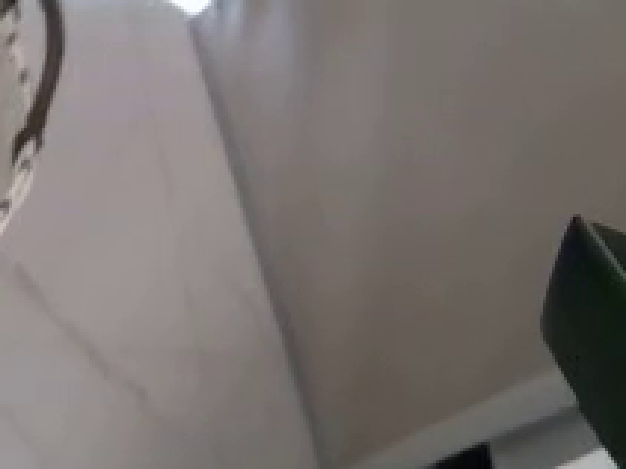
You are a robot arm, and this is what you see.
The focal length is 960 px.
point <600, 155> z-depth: 1.15 metres
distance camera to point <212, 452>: 1.22 metres
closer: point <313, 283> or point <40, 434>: point <40, 434>
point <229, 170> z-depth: 1.50 metres
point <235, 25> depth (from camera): 1.57 metres
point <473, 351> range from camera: 1.21 metres
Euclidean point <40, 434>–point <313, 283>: 0.47 metres
